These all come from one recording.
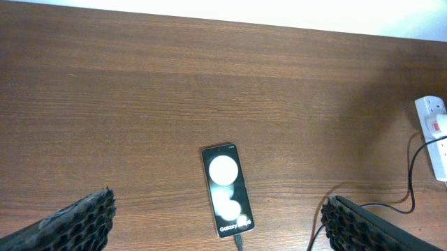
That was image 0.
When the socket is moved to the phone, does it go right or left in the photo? left
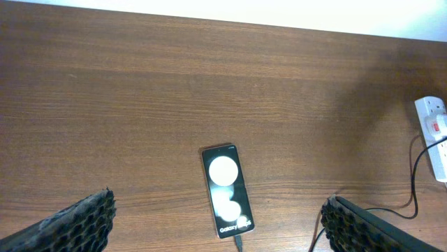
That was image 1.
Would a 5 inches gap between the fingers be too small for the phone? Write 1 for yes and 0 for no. 0
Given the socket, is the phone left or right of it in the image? left
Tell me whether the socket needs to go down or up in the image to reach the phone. down
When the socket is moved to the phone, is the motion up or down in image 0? down
